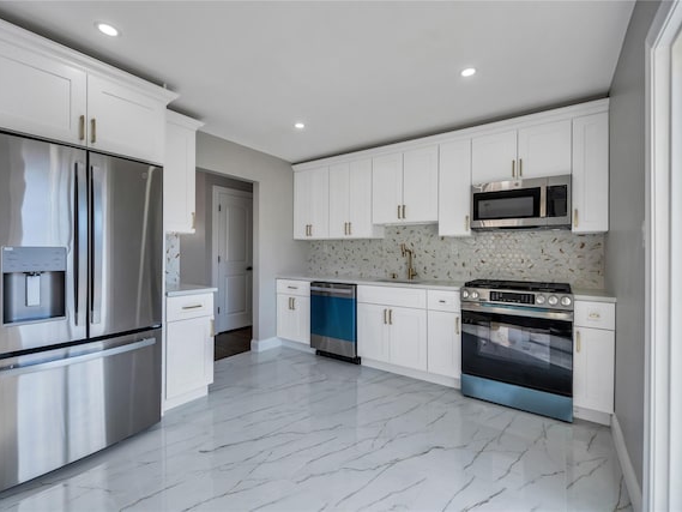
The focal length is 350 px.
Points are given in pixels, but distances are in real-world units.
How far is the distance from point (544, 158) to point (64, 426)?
3792 millimetres

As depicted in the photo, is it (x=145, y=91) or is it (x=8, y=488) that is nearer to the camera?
(x=8, y=488)

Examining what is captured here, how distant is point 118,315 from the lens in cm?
215

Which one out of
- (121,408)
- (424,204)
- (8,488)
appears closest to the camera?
(8,488)

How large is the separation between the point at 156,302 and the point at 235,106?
5.77 feet

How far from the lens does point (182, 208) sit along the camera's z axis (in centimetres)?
296

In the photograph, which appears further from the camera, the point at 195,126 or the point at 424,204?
the point at 424,204

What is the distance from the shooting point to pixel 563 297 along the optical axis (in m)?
2.53

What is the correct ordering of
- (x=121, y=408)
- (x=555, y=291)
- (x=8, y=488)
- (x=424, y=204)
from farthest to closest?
(x=424, y=204)
(x=555, y=291)
(x=121, y=408)
(x=8, y=488)

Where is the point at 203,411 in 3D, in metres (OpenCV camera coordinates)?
(-1.06, 1.20, 2.65)

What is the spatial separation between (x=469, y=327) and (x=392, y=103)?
201 cm

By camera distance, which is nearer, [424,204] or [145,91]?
[145,91]

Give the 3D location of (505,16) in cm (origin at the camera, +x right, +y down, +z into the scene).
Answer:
(87, -127, 183)

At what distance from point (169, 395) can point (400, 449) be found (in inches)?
69.2

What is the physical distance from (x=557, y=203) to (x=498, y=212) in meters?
0.45

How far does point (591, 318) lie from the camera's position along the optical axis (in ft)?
8.11

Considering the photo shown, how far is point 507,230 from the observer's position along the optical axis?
318 cm

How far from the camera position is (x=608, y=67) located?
2.31m

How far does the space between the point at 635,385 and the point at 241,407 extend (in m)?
2.52

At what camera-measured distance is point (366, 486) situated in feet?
5.94

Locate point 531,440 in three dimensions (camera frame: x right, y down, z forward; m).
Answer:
(1.25, 1.21, 2.27)

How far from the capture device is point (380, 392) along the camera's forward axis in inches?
120

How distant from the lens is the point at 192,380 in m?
2.79
